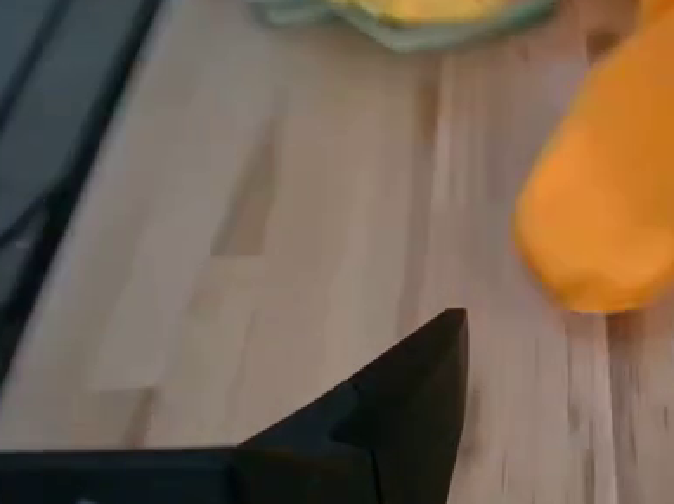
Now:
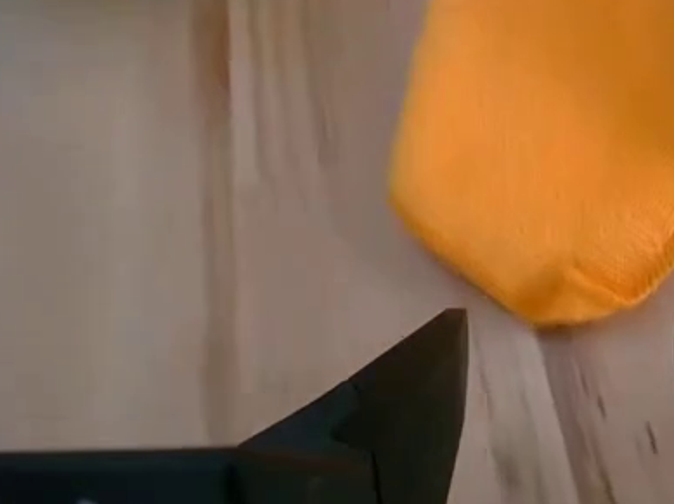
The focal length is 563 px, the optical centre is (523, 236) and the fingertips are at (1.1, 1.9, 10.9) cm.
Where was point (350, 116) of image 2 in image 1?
[511, 173]
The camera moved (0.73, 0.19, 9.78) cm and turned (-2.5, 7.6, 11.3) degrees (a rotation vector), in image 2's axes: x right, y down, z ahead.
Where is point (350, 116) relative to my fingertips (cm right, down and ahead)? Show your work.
Same point in image 1: (511, 173)
Lens distortion: small
Corrected for the turn = (511, 173) rotated by (2.5, -7.6, -11.3) degrees = (421, 158)
Shift in x = 421 − 350 = 71 px
Pixels from centre = 421 − 523 = -102 px
Depth = (focal length × move right − pixels from centre × move ahead) / shift = (563 × 0.73 − (-102) × 9.78) / 71 = (410.99 − (-997.56)) / 71 = 1408.55 / 71 = 19.8 cm
Right of the camera = (x − centre x) × depth / focal length = (350 − 523) × 19.8 / 563 = -6.1 cm
Down from the camera = (y − centre y) × depth / focal length = (116 − 236) × 19.8 / 563 = -4.2 cm
From the fingertips = (right, down, depth) − fingertips = (-6.1, -4.2, 19.8) − (1.1, 1.9, 10.9) = (-7.2, -6.1, 8.9) cm
Between the fingers? no
